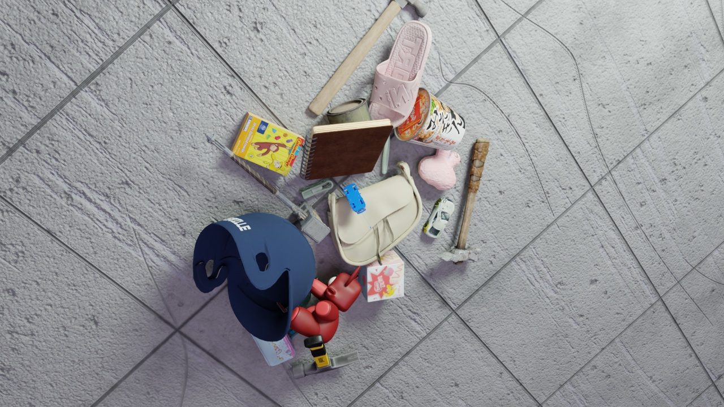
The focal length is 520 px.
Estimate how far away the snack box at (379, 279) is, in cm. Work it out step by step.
Edges: (388, 251), (388, 299)
Real span: about 11.8 cm
Span in pixels = 299 - 251 = 48 px
Distance from the camera = focal length * real span / span in pixels = 520 * 11.8 / 48 = 127.8 cm
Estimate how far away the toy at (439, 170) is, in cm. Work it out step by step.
Edges: (418, 163), (459, 163)
Real span: about 9.6 cm
Span in pixels = 459 - 418 = 41 px
Distance from the camera = focal length * real span / span in pixels = 520 * 9.6 / 41 = 121.8 cm
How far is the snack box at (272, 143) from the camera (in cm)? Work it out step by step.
Edges: (238, 131), (296, 158)
Real span: about 13.4 cm
Span in pixels = sqrt((296 - 238)^2 + (158 - 131)^2) = 64 px
Distance from the camera = focal length * real span / span in pixels = 520 * 13.4 / 64 = 108.9 cm
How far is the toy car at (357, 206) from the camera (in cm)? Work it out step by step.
Edges: (348, 184), (371, 229)
Real span: about 11.1 cm
Span in pixels = sqrt((371 - 348)^2 + (229 - 184)^2) = 51 px
Distance from the camera = focal length * real span / span in pixels = 520 * 11.1 / 51 = 113.2 cm
